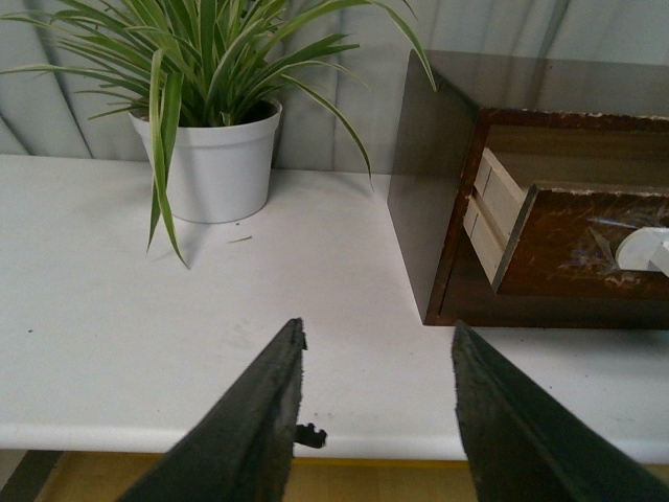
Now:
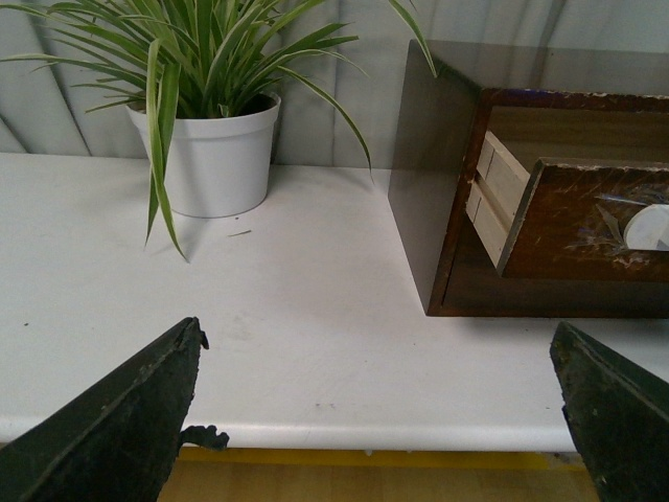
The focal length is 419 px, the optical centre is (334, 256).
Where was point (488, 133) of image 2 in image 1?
[486, 150]
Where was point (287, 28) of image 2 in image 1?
[290, 37]
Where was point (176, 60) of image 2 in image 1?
[179, 68]
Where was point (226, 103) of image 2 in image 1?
[227, 110]
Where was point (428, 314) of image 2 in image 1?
[425, 323]
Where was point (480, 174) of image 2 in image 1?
[477, 190]
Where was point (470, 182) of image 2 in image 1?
[468, 197]
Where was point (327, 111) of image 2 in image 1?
[328, 117]
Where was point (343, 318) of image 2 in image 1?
[341, 327]
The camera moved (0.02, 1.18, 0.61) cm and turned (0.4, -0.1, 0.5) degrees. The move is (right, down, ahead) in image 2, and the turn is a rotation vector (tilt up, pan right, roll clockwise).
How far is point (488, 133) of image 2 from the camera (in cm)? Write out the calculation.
In image 1: (486, 150)
Lens distortion: small
Corrected for the turn = (486, 150) rotated by (-0.4, 0.1, -0.5) degrees = (486, 152)
Parallax in y = 152 − 133 = 19 px
Pixels from centre = 152 − 256 = -104 px
Depth = (focal length × move down − pixels from centre × move ahead) ÷ parallax = (419 × 1.18 − (-104) × 0.61) ÷ 19 = (494.42 − (-63.44)) ÷ 19 = 557.86 ÷ 19 = 29.4 cm
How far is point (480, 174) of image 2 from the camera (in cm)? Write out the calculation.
In image 1: (477, 190)
Lens distortion: small
Corrected for the turn = (477, 190) rotated by (-0.4, 0.1, -0.5) degrees = (477, 192)
Parallax in y = 192 − 174 = 18 px
Pixels from centre = 192 − 256 = -64 px
Depth = (focal length × move down − pixels from centre × move ahead) ÷ parallax = (419 × 1.18 − (-64) × 0.61) ÷ 18 = (494.42 − (-39.04)) ÷ 18 = 533.46 ÷ 18 = 29.6 cm
